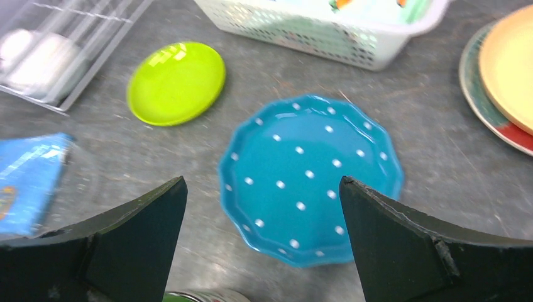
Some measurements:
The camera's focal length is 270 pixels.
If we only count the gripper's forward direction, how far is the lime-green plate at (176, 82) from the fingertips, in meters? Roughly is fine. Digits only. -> 0.26
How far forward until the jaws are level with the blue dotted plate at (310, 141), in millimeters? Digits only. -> 133
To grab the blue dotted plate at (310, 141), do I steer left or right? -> right
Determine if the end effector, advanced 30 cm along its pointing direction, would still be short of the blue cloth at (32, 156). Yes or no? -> no
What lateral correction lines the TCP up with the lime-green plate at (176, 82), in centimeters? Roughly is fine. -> left by 13
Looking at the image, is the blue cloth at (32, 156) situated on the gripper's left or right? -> left
